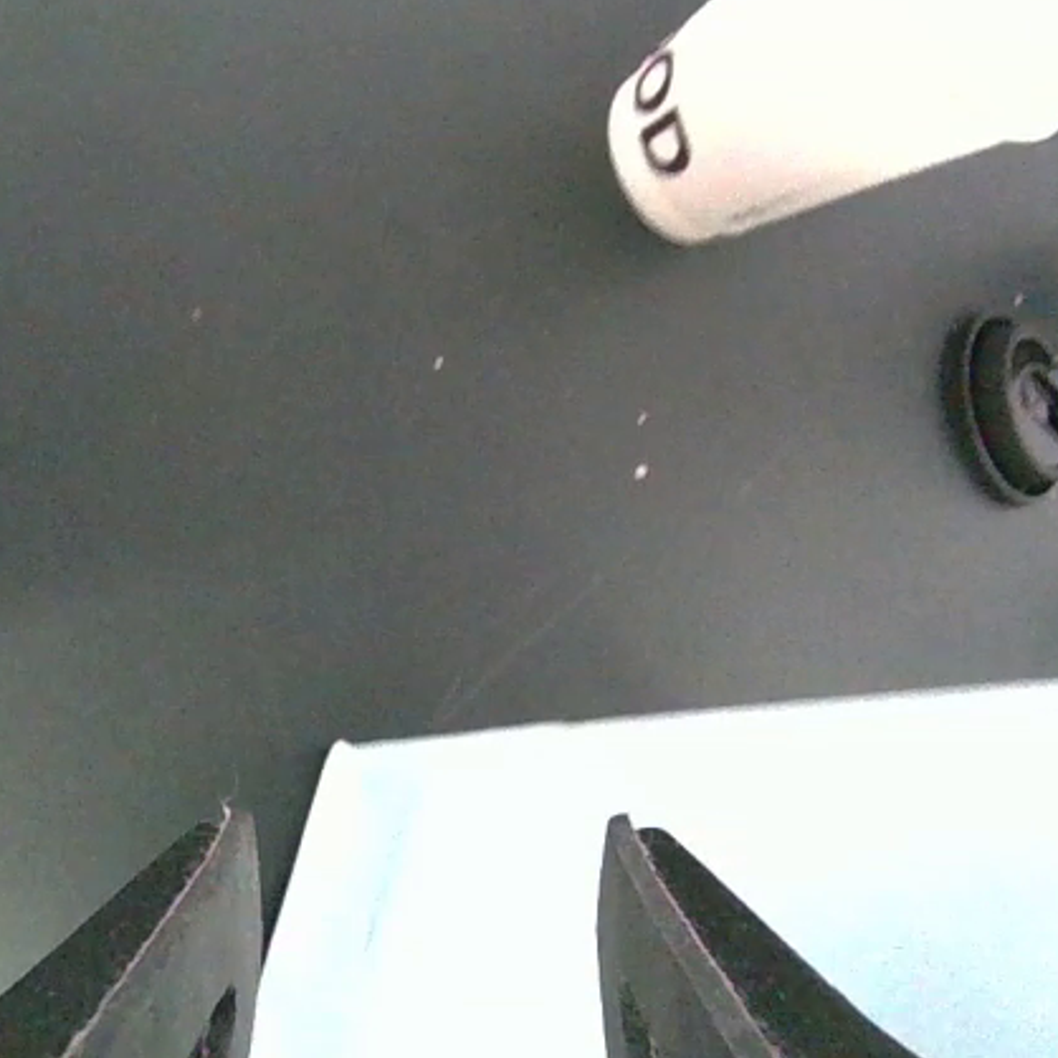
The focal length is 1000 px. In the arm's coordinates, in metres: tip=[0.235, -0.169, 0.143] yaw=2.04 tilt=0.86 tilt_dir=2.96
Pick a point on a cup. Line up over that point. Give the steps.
Cup: at (874, 51)
Going straight down, the gripper lands at: (60, 801)
Offset right in the picture ≈ 0.155 m
Offset up in the picture ≈ 0.179 m
Picture right, in the arm's axes = (cos(yaw), sin(yaw)) = (cos(2.04), sin(2.04)) = (-0.452, 0.892)
Picture up, in the arm's axes = (-sin(yaw), cos(yaw)) = (-0.892, -0.452)
Move = offset right × picture right + offset up × picture up = 0.155 × (-0.452, 0.892) + 0.179 × (-0.892, -0.452) = (-0.230, 0.057) m
Goal = tip + move = (0.235, -0.169) + (-0.230, 0.057) = (0.005, -0.112) m
Length of the move = √((-0.230)² + 0.057²) = 0.237 m
Already lined up (within 0.02 m)? 0.237 ≥ 0.02, so no
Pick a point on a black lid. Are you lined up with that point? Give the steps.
Black lid: at (1021, 413)
Going straight down, the gripper lands at: (60, 801)
Offset right in the picture ≈ 0.378 m
Offset up in the picture ≈ 0.148 m
Picture right, in the arm's axes = (cos(yaw), sin(yaw)) = (cos(2.04), sin(2.04)) = (-0.452, 0.892)
Picture up, in the arm's axes = (-sin(yaw), cos(yaw)) = (-0.892, -0.452)
Move = offset right × picture right + offset up × picture up = 0.378 × (-0.452, 0.892) + 0.148 × (-0.892, -0.452) = (-0.303, 0.270) m
Goal = tip + move = (0.235, -0.169) + (-0.303, 0.270) = (-0.068, 0.101) m
Length of the move = √((-0.303)² + 0.270²) = 0.406 m
Lined up (within 0.02 m)? 0.406 ≥ 0.02, so no
